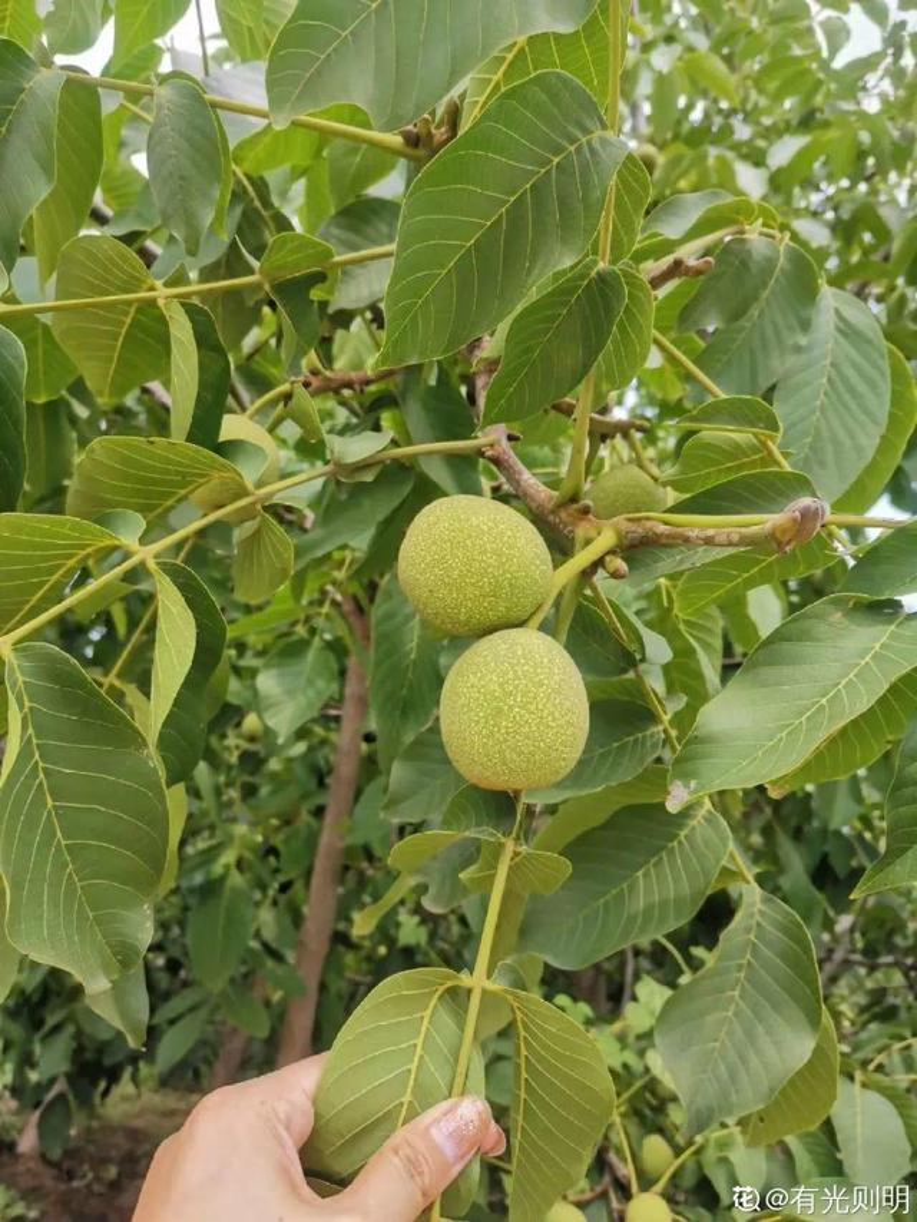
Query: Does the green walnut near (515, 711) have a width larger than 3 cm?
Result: Yes
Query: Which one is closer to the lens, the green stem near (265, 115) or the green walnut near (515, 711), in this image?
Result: The green walnut
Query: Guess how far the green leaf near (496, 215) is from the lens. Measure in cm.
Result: 43.0 cm
